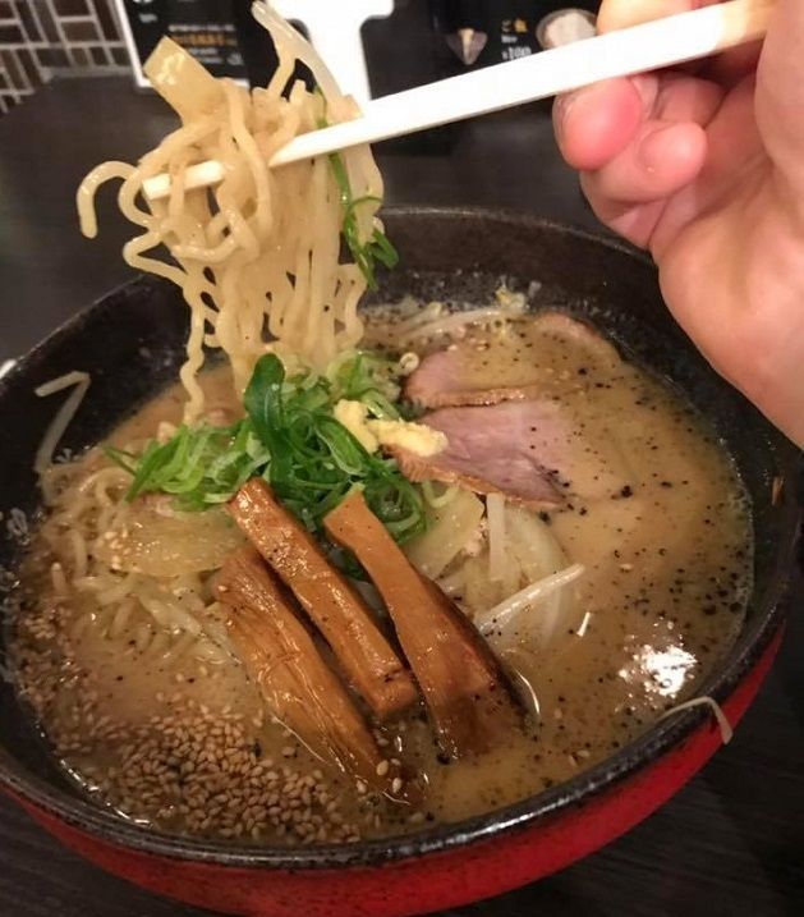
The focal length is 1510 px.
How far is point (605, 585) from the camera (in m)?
0.38
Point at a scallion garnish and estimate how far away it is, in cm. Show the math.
Position in the image: (288, 448)
Endpoints: (111, 458), (398, 417)
Size in pixels = sqrt((398 - 111)^2 + (458 - 417)^2) = 290 px
Actual size: about 7.5 cm
Distance from the camera = focal length * actual size / size in pixels = 1510 * 7.5 / 290 = 39.1 cm
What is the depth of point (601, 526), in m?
0.39
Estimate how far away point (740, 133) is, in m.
0.35
